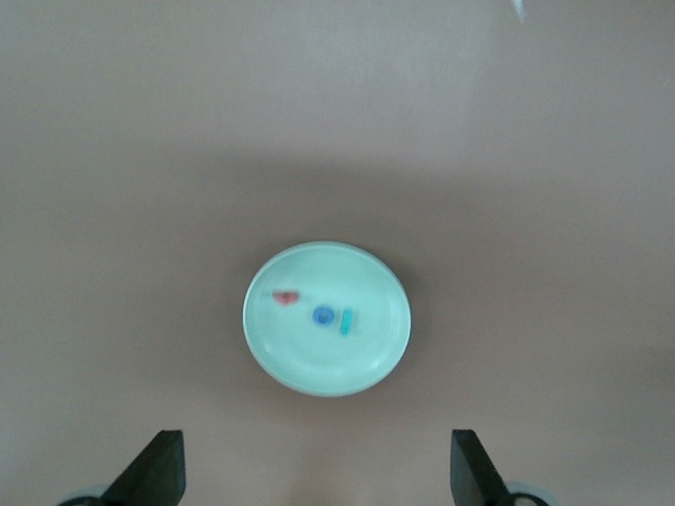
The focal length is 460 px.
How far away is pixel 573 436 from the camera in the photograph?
0.59 metres

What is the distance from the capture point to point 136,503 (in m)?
0.12

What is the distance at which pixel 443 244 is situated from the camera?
1.714ft

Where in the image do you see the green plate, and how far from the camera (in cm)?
(321, 363), 56.9 cm

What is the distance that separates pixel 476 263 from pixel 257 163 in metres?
0.27

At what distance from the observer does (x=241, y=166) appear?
0.51 metres

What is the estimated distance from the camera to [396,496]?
63.9 cm

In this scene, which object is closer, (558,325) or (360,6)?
(360,6)

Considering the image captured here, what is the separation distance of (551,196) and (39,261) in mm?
607

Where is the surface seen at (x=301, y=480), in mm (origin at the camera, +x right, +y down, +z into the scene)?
(-52, 327, 641)

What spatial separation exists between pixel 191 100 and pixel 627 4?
0.45 m

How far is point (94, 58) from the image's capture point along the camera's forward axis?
483 millimetres

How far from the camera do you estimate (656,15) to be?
1.441 ft

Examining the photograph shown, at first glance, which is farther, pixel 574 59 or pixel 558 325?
pixel 558 325

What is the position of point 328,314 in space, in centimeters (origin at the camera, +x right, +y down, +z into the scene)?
(-1.1, 7.4, 54.9)

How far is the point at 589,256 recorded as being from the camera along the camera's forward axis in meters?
0.52

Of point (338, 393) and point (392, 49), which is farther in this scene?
point (338, 393)

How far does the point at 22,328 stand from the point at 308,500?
1.491ft
